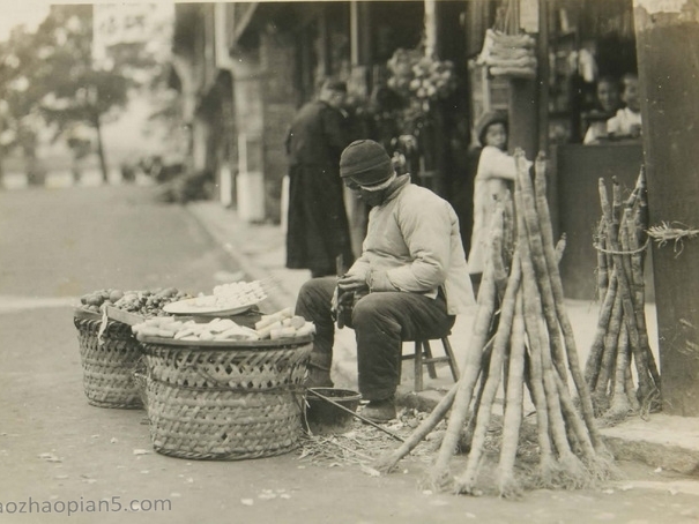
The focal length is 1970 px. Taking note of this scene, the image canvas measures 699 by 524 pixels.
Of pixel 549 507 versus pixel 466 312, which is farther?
pixel 466 312

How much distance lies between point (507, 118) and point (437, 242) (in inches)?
268

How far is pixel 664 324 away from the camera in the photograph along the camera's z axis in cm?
901

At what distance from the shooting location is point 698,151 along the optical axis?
8744 mm

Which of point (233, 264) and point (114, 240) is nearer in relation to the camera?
point (233, 264)

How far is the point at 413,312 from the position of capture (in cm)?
966

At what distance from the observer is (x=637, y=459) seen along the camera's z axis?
8.50 metres

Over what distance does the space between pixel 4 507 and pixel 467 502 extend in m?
1.81

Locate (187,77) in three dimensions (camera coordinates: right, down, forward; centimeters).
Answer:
(-590, -672, 7169)

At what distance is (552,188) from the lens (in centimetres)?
1653

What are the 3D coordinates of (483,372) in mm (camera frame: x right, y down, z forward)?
(555, 457, 8138)

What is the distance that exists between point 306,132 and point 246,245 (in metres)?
10.8

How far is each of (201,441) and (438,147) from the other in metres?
10.2

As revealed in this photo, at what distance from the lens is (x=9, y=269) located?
24446 mm

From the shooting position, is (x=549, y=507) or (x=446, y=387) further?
(x=446, y=387)

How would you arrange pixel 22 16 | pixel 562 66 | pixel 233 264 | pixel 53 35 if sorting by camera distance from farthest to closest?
pixel 53 35 > pixel 233 264 > pixel 562 66 > pixel 22 16

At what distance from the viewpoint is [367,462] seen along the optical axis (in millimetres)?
8617

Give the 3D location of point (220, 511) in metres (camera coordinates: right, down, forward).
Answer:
(-0.49, 0.94, 7.39)

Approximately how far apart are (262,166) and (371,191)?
986 inches

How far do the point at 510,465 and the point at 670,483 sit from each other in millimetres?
816

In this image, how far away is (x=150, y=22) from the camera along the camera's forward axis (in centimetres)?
6020

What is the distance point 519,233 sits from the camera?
25.7 feet

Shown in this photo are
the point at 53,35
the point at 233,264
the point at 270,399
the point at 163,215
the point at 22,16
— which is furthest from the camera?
the point at 163,215
